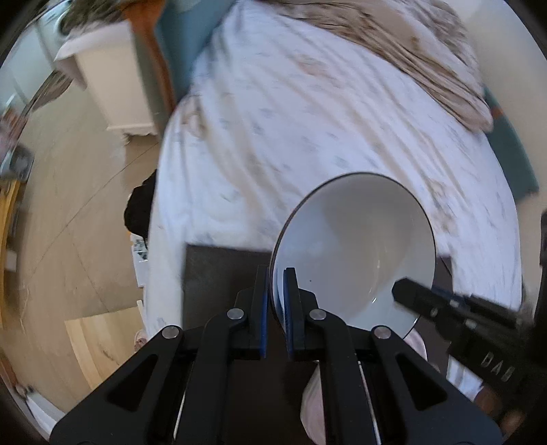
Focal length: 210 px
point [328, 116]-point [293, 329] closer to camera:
Point [293, 329]
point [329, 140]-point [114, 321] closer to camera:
Point [329, 140]
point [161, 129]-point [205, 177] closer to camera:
Point [205, 177]
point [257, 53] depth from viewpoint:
346 mm
